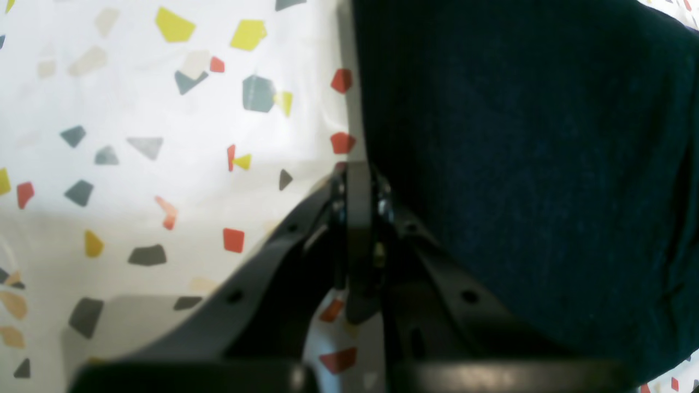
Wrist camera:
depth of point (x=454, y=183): 12 cm
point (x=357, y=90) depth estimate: 11 cm
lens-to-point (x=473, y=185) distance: 12 cm
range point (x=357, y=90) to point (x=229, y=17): 5 cm
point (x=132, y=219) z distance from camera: 9 cm
